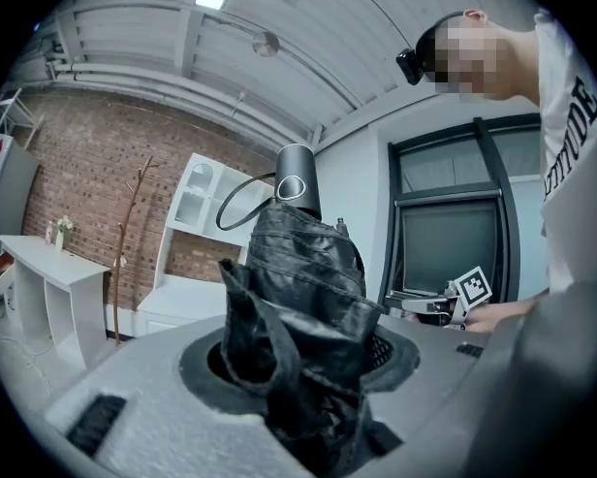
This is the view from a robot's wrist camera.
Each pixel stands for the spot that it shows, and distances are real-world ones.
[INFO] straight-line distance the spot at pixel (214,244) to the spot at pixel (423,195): 201 cm
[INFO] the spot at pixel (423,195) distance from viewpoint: 98 cm
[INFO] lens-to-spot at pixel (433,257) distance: 101 cm
